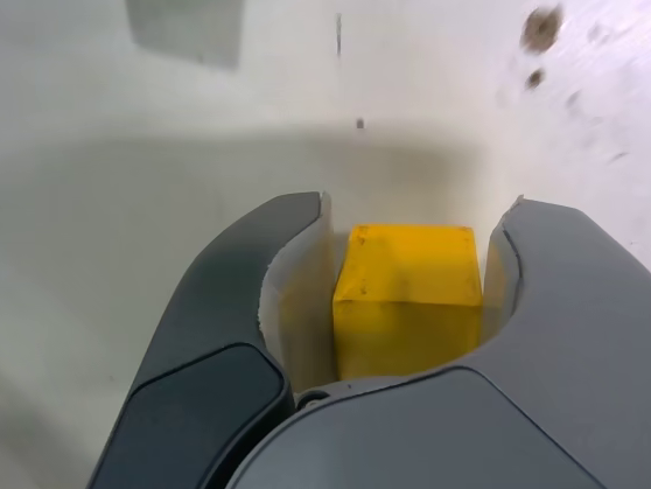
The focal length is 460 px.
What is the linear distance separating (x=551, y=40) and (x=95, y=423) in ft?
1.083

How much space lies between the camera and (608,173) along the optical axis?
15.5cm

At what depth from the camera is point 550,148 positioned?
155 mm

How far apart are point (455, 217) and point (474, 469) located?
5.25 inches

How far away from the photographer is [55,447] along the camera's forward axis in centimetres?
32.8

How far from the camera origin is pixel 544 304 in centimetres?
7.0

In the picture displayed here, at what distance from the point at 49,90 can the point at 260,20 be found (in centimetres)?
9.7

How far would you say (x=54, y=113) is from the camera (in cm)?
19.1

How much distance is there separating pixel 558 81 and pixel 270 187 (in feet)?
0.361

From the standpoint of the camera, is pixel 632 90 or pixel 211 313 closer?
pixel 211 313

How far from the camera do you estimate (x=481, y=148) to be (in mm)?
160

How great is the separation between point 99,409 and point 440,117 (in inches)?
10.75

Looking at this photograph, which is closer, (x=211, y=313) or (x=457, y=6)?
(x=211, y=313)

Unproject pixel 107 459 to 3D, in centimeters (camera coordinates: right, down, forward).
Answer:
(-2.9, 2.9, 6.1)

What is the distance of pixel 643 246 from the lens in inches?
6.47

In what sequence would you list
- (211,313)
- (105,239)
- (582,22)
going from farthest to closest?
1. (105,239)
2. (582,22)
3. (211,313)

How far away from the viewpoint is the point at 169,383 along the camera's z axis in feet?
0.229

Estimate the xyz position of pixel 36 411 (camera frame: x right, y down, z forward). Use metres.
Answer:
(-0.196, 0.113, 0.310)

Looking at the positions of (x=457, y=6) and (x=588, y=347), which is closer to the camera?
(x=588, y=347)

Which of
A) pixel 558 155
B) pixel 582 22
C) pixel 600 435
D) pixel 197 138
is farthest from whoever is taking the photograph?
pixel 197 138

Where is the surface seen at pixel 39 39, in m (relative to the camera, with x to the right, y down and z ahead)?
(-0.111, -0.080, 0.175)

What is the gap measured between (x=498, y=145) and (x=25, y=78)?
0.619ft

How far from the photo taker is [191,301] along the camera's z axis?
8.4cm
